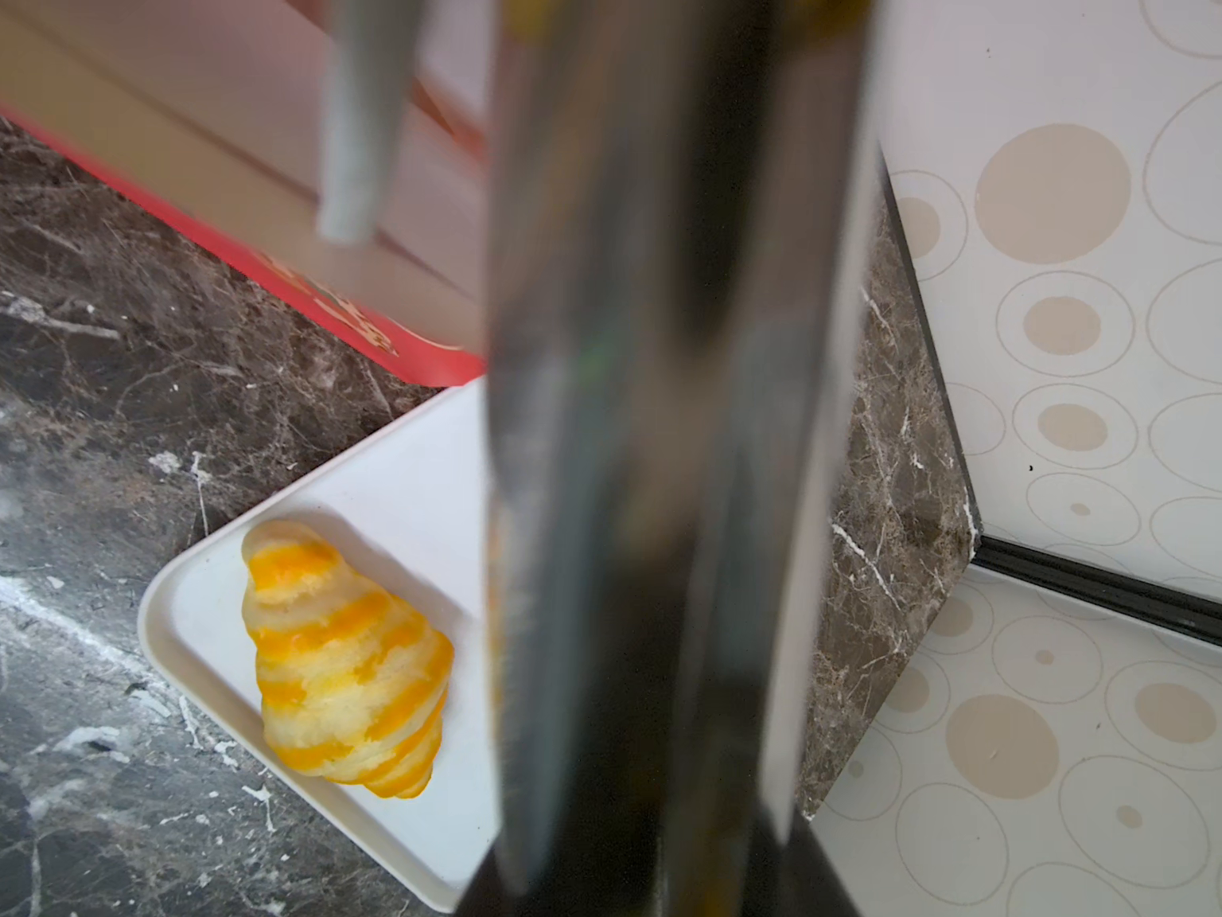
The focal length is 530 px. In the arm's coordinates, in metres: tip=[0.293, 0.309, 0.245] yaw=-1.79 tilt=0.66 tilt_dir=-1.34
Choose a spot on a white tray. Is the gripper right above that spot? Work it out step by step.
White tray: pixel (391, 502)
Where the gripper would land: (407, 501)
Error right in the picture ≈ -0.007 m
Error up in the picture ≈ 0.000 m
Picture right, in the arm's axes = (cos(yaw), sin(yaw)) = (cos(-1.79), sin(-1.79)) = (-0.217, -0.976)
Picture up, in the arm's axes = (-sin(yaw), cos(yaw)) = (0.976, -0.217)
Move = error right × picture right + error up × picture up = -0.007 × (-0.217, -0.976) + 0.000 × (0.976, -0.217) = (0.002, 0.007) m
Goal = tip + move = (0.293, 0.309) + (0.002, 0.007) = (0.295, 0.316) m
Distance to move = √(0.002² + 0.007²) = 0.007 m
Lined up (within 0.02 m)? 0.007 < 0.02, so yes
